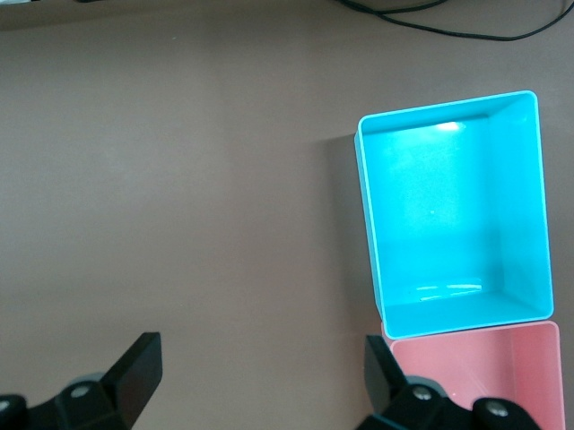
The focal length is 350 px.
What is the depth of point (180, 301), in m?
0.601
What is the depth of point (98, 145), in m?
0.581
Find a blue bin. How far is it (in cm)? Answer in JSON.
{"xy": [451, 170], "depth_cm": 56.6}
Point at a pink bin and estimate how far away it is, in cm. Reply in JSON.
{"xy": [508, 362], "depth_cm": 59.2}
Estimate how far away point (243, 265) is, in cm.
59.2
